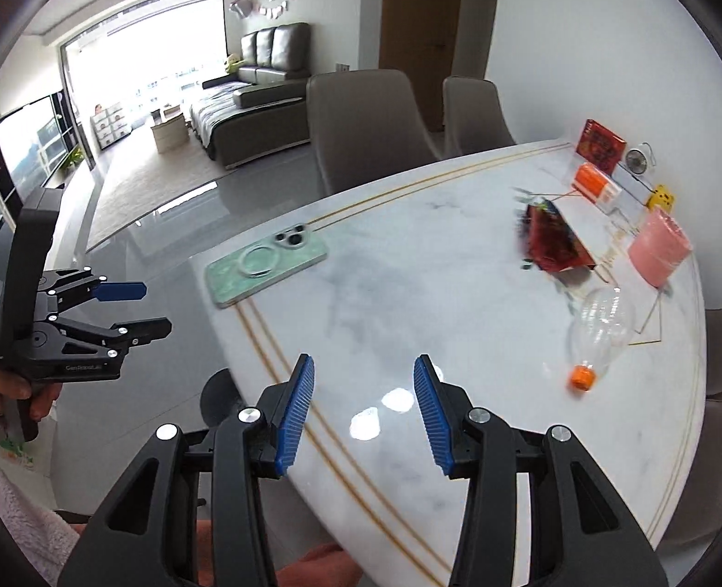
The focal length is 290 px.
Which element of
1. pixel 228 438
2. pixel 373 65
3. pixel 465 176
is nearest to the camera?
pixel 228 438

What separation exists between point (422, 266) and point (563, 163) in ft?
2.40

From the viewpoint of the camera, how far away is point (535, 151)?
0.67m

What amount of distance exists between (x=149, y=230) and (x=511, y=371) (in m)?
2.11

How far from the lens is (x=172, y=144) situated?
233.6 centimetres

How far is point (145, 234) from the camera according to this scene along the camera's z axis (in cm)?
150.0

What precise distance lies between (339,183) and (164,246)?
129.7cm

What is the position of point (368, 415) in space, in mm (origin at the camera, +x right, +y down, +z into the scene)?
(7, 112, 245)

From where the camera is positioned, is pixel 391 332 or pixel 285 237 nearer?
pixel 391 332

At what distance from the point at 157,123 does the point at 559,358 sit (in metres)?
3.83

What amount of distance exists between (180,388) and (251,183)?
148.2 centimetres

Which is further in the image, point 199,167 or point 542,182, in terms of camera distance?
point 199,167

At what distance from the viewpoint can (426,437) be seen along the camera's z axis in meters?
0.23

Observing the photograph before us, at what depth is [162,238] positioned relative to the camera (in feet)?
4.82

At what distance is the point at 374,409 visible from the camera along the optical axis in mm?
249

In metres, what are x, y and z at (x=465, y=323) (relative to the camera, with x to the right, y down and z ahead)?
(0.119, 0.035, 0.307)

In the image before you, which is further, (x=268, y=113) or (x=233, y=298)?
(x=268, y=113)

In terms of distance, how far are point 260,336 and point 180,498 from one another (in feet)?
0.82

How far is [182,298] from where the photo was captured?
1187 millimetres

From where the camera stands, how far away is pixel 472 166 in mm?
545

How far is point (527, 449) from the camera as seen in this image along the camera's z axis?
2.50 inches

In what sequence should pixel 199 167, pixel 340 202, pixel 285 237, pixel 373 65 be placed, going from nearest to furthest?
pixel 285 237
pixel 340 202
pixel 373 65
pixel 199 167

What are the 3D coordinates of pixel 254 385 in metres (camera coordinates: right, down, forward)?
(-0.106, 0.091, 0.257)
